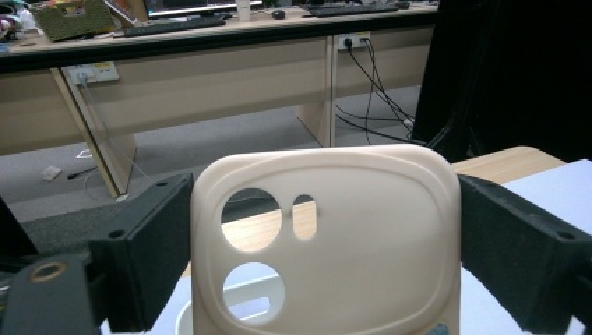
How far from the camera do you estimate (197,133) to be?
2153mm

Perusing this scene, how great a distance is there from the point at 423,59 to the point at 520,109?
679 mm

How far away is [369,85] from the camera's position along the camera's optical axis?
1.68m

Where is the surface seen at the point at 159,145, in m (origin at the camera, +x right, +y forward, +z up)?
(-0.915, 2.037, 0.149)

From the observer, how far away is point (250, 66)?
57.97 inches

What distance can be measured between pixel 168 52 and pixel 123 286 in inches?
36.66

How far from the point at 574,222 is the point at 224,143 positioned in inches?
72.33

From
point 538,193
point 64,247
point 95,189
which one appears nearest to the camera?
point 538,193

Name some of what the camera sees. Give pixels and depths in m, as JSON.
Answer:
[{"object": "cream phone case", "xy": [327, 237], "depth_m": 0.089}]

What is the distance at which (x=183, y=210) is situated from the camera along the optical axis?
0.09m

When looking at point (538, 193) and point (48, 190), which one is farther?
point (48, 190)

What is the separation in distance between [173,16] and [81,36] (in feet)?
1.53

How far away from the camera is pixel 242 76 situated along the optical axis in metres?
1.49

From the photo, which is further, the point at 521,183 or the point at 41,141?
the point at 41,141

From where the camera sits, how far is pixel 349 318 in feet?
0.30

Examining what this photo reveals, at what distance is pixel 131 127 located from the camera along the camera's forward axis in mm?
1480

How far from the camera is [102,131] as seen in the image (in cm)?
144.5

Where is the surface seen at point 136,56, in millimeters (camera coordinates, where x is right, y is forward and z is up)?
(-470, 887, 329)
